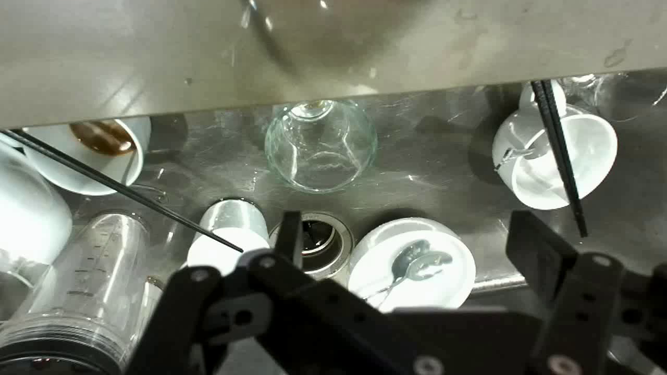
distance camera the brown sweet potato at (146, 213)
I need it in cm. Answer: No brown sweet potato in view, so I can't say.
What is the distance between the camera and pixel (541, 202)? I need it in cm. Answer: Approx. 42.1 cm.
How far into the scene is the sink at (417, 172), counting from the camera? I need it in cm. Answer: Approx. 47.0 cm.
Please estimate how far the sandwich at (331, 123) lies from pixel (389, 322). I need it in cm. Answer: I don't see any sandwich in this image.
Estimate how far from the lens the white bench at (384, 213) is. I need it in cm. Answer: I don't see any white bench in this image.
In this picture, how far from the camera is pixel (111, 181)? I need it in cm. Answer: Approx. 32.1 cm.
